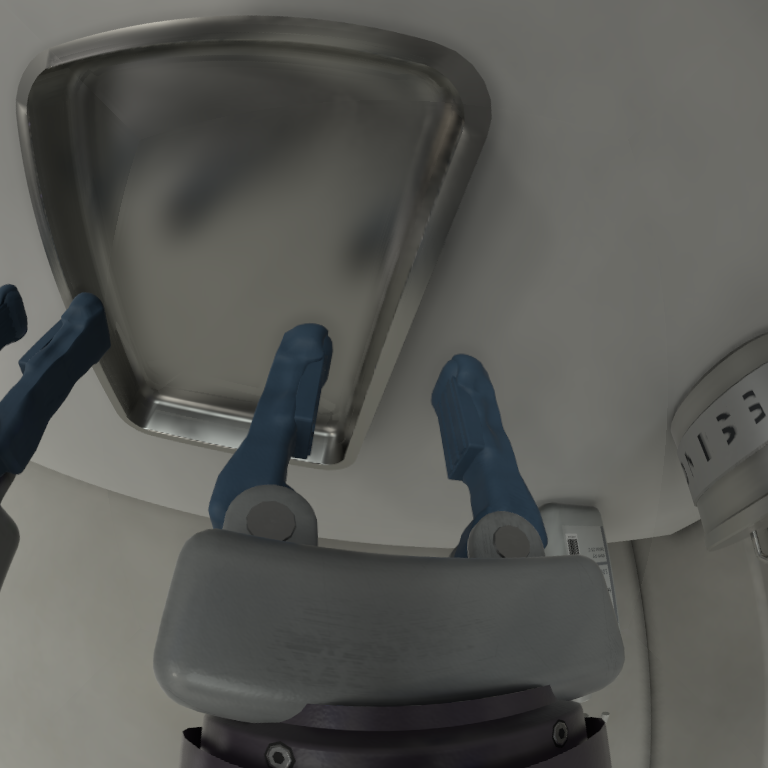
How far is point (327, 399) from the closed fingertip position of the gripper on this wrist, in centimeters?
8.3

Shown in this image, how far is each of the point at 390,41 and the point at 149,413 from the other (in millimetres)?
224

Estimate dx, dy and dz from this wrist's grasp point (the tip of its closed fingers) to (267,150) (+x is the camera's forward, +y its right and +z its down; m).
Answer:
(-0.027, -0.038, -0.070)

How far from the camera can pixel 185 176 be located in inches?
3.94

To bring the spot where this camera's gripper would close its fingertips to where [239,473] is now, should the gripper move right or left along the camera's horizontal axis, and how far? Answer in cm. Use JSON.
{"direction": "left", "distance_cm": 3.0}

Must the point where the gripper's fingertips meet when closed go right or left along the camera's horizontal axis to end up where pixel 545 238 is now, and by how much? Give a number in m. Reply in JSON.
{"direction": "right", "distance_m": 0.062}

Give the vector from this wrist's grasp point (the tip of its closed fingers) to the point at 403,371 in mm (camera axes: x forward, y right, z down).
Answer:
(60, 10, -1)

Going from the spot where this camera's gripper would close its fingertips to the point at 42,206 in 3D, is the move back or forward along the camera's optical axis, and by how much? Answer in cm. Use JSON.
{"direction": "back", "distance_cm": 4.7}

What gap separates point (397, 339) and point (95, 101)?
14.8cm

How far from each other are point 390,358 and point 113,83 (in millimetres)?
149

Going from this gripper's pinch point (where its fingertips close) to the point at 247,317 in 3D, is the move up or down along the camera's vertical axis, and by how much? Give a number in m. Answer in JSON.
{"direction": "up", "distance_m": 0.024}

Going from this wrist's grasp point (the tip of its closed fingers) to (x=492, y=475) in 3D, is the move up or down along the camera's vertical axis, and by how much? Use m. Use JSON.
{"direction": "down", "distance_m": 0.029}

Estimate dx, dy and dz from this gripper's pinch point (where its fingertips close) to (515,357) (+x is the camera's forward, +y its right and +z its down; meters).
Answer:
(0.049, 0.066, -0.008)

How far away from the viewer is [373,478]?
11.16 inches

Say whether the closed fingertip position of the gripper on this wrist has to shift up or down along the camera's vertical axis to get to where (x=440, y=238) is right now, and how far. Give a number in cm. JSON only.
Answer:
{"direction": "up", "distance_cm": 3.6}

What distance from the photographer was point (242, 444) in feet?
0.247

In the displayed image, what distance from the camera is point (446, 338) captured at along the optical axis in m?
0.164

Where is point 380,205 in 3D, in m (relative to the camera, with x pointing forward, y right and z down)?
(0.113, -0.001, -0.061)

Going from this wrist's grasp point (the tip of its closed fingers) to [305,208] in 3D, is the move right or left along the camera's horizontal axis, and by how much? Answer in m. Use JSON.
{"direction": "left", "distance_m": 0.027}

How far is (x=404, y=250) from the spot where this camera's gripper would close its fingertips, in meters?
0.042
